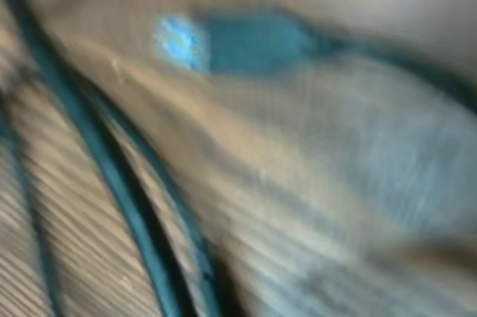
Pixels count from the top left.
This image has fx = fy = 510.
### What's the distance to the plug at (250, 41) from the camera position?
about 5.1 inches

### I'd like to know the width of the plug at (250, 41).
about 0.7 inches

